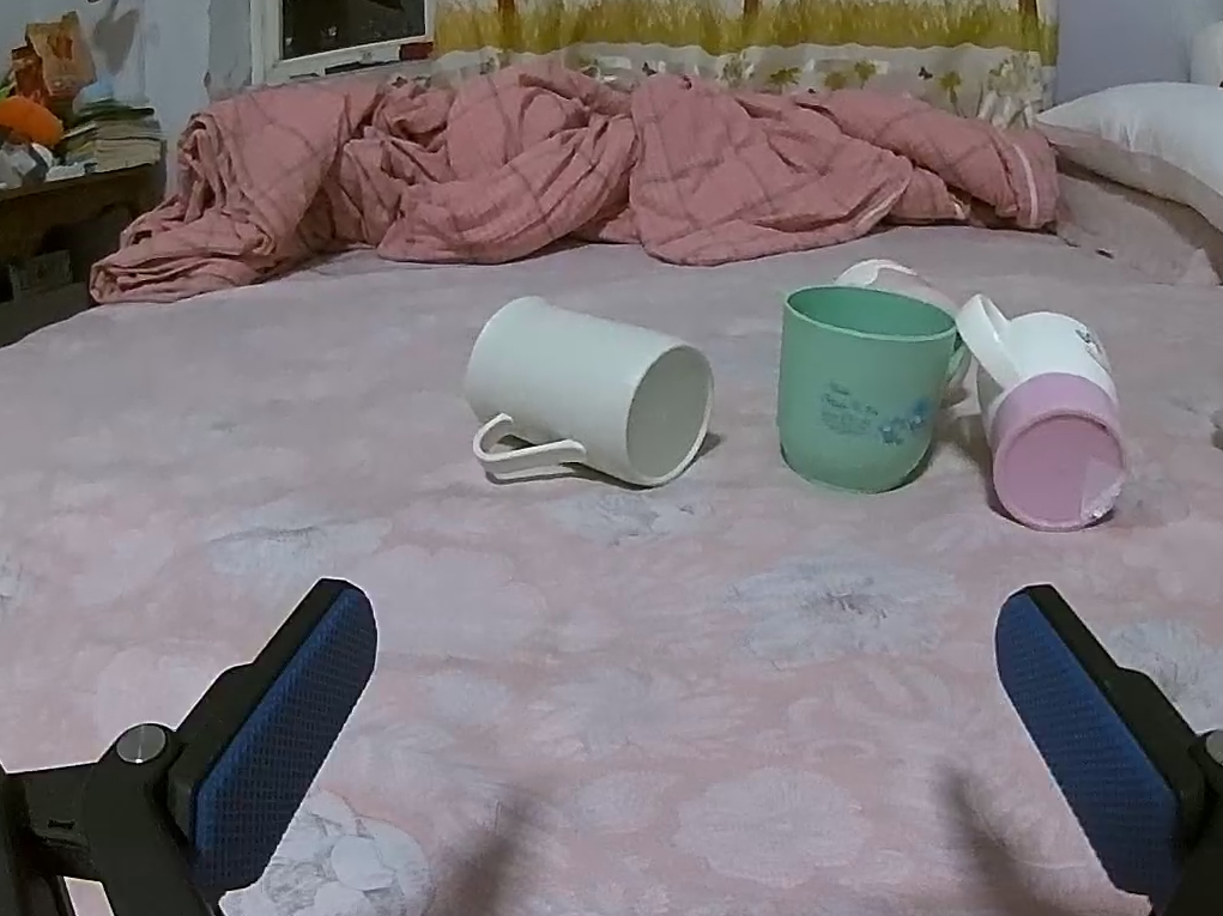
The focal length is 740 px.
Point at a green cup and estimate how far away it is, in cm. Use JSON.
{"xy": [866, 359], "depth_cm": 33.2}
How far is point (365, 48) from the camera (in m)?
1.416
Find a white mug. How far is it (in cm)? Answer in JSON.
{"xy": [594, 392], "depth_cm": 34.3}
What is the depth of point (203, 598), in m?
0.241
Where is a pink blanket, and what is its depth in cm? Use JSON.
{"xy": [507, 165], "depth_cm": 98.5}
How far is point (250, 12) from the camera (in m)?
1.422
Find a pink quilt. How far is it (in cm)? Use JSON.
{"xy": [680, 819], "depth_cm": 15.8}
